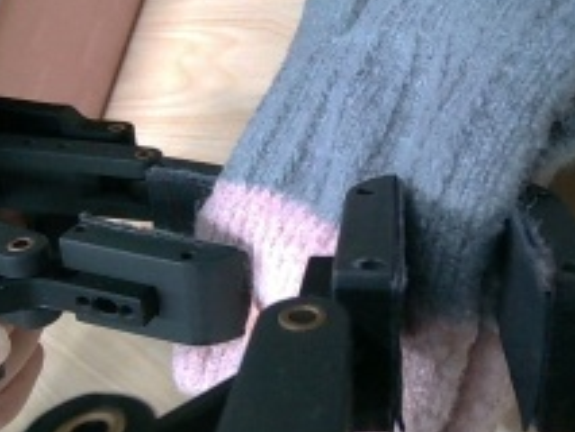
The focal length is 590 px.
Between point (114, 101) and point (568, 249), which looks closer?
point (568, 249)

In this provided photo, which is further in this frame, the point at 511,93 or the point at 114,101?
the point at 114,101

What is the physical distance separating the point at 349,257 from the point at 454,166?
0.03 metres

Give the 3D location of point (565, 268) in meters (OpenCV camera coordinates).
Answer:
(0.035, 0.007, 0.069)

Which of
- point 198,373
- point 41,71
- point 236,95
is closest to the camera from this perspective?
point 198,373

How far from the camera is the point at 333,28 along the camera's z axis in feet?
0.44

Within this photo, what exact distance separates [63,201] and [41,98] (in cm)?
19.5

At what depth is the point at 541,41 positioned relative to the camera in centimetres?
8.5

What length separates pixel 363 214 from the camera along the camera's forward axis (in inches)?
3.42

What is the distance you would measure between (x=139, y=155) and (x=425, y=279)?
0.11 metres

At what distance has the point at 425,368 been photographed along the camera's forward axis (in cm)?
9.0

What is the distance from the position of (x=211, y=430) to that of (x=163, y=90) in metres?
0.29

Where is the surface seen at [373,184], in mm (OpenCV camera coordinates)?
(14, -5, 96)

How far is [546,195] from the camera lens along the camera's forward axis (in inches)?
3.47

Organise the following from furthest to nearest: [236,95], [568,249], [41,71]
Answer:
1. [41,71]
2. [236,95]
3. [568,249]

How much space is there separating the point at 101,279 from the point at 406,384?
7.5 centimetres

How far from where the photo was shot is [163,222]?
177 millimetres

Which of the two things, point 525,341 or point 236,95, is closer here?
point 525,341

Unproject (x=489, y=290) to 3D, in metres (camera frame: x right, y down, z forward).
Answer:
(0.033, 0.012, 0.092)

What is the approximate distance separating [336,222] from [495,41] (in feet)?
0.14

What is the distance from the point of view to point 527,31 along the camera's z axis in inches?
3.41

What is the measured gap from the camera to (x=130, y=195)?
183 millimetres

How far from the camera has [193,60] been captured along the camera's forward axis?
31.9 cm
